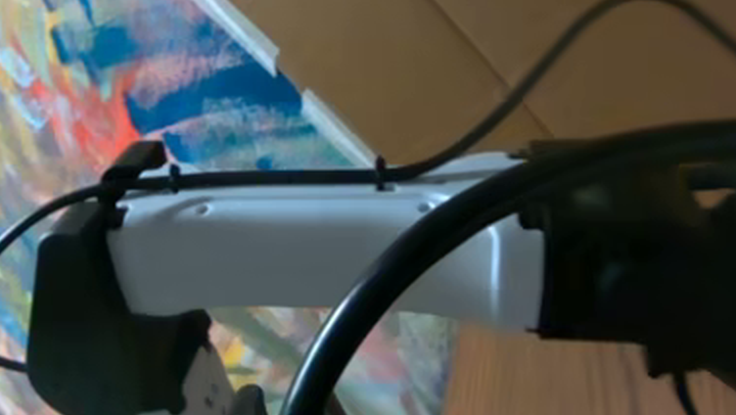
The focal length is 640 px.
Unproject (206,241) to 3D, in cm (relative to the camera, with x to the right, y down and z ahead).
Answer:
(-6.5, 1.4, 24.7)

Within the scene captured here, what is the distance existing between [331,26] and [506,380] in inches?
18.23

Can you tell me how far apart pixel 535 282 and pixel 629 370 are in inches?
16.86

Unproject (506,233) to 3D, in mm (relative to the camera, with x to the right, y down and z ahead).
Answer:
(48, 9, 237)

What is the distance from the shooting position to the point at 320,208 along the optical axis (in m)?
0.25

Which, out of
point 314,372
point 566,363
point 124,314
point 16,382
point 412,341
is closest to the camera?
point 314,372

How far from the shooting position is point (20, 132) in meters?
1.04

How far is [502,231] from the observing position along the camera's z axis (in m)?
0.24

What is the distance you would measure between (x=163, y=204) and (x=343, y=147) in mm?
657

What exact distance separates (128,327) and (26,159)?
0.98 metres

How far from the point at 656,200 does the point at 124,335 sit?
21.7 cm

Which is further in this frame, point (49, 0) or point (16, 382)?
point (16, 382)

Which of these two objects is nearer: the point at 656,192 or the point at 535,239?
the point at 535,239

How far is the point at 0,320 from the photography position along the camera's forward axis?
140.2 centimetres

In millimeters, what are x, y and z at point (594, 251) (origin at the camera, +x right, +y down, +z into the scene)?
(77, 15, 235)

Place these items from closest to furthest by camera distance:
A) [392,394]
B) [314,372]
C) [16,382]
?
[314,372] < [392,394] < [16,382]

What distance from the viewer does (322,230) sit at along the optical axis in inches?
9.62

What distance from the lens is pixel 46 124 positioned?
1017mm

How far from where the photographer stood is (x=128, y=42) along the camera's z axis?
0.89 metres

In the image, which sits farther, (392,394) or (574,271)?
(392,394)

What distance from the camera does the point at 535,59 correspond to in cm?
77.1

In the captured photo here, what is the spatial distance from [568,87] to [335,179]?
0.57 meters

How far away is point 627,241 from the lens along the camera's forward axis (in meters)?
0.24
